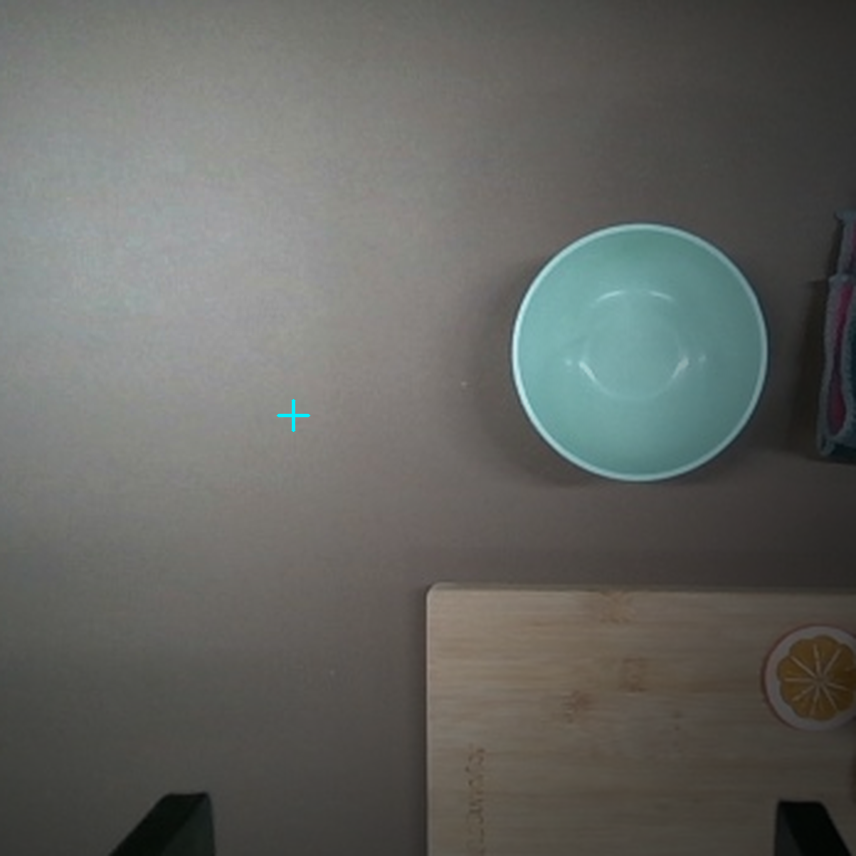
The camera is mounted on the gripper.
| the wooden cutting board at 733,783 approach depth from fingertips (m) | 0.336 |
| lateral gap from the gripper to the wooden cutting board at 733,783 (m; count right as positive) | 0.105 |
